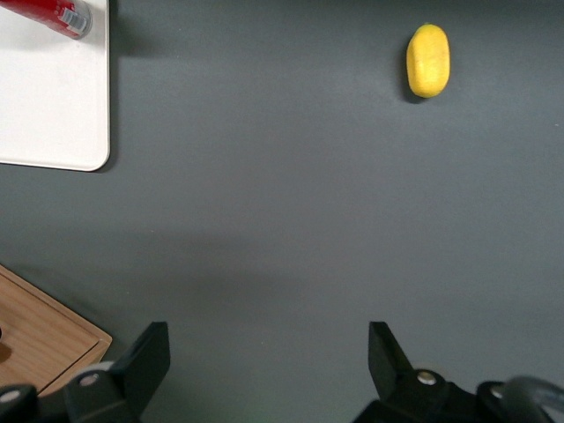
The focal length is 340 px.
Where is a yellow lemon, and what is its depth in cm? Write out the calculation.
Position in the image: (427, 48)
Edge pixels: (428, 24), (428, 97)
Size in pixels = 97 − 24 = 73 px
Actual size ≈ 8.5 cm
Depth = focal length × actual size / size in pixels = 340 × 8.5 / 73 = 39.6 cm
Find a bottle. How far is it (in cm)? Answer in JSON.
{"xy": [67, 17], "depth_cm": 41.9}
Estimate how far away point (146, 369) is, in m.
0.120
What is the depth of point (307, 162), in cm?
47.7
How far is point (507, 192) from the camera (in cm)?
46.8
